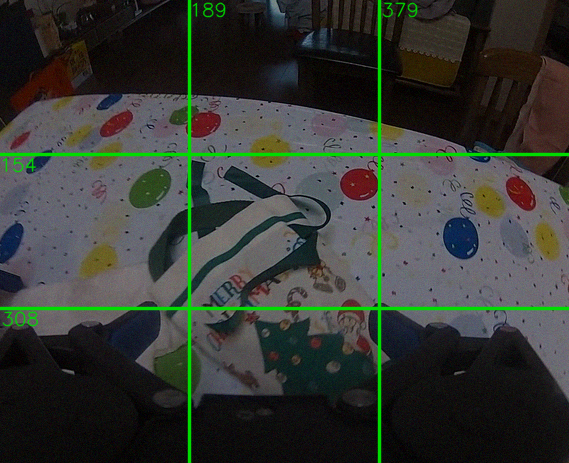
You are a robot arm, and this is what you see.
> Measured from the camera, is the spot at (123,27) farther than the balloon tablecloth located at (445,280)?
yes
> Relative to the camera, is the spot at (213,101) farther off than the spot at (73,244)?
yes
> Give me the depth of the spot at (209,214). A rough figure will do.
approx. 25 cm
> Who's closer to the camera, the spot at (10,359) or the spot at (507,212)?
the spot at (10,359)
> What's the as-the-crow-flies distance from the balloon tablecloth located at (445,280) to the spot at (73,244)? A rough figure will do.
approx. 32 cm
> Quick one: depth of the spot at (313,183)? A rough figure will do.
approx. 29 cm
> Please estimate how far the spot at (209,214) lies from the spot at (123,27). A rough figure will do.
approx. 305 cm
